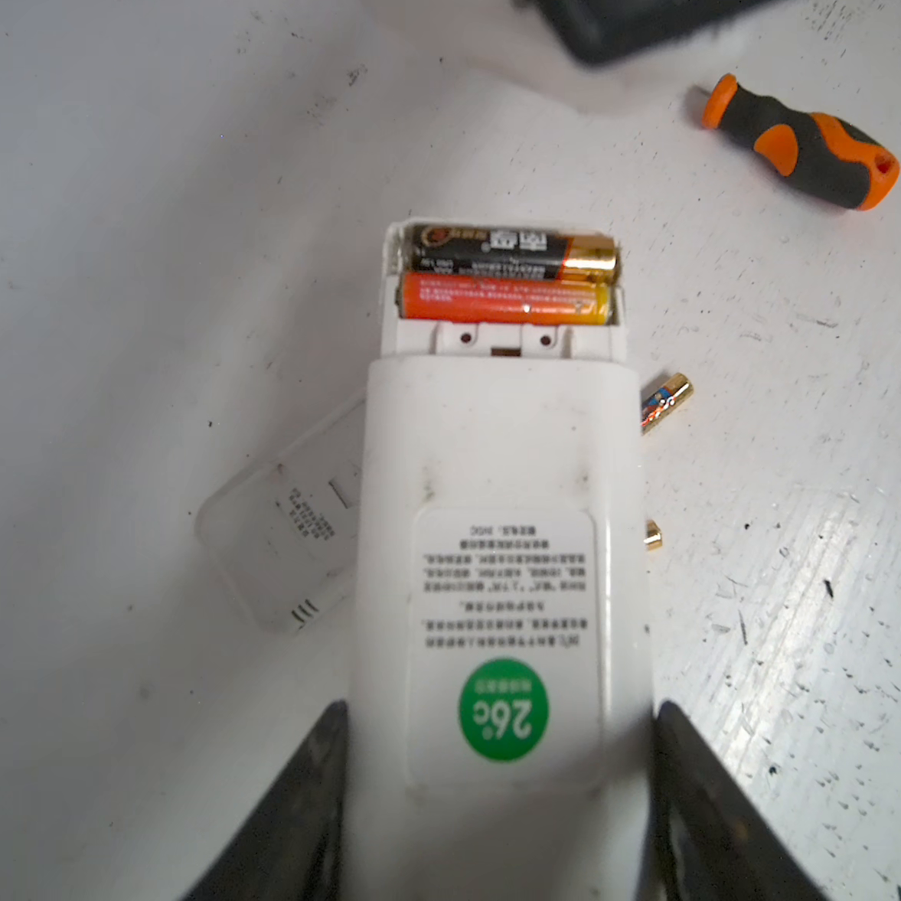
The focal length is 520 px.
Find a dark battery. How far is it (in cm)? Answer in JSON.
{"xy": [530, 255], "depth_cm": 10.7}
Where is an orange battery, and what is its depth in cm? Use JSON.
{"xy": [469, 299], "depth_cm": 10.1}
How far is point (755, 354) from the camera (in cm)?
21.2
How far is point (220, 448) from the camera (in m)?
0.208
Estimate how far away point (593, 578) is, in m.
0.088
